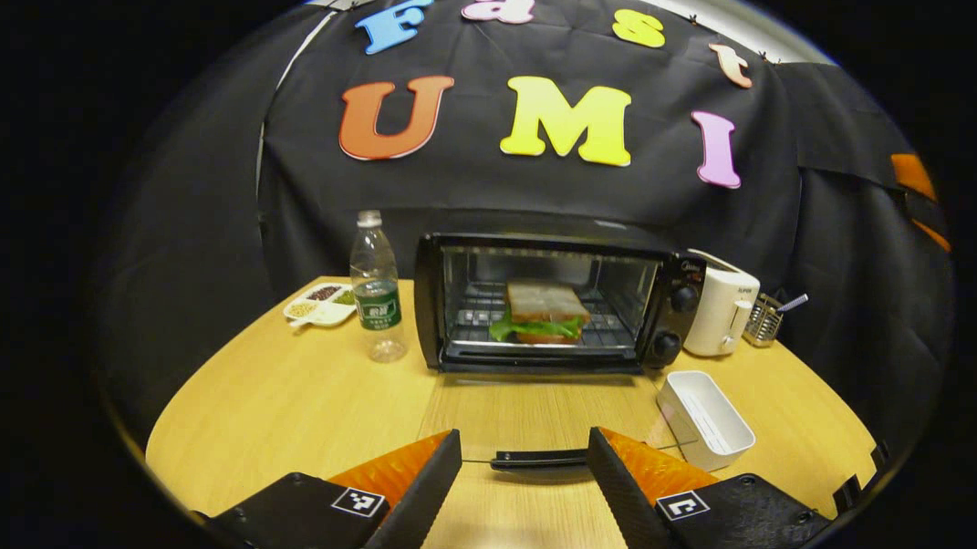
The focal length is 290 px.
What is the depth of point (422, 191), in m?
0.619
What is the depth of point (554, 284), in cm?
44.6
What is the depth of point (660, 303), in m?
0.317
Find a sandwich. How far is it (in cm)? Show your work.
Pixel: (545, 315)
Opposite edges: (505, 310), (589, 316)
Apparent size = √((589 − 505)² + (316 − 310)²) = 84 px
Physical size ≈ 10.3 cm
Depth = focal length × physical size ÷ apparent size = 290 × 10.3 ÷ 84 = 35.6 cm
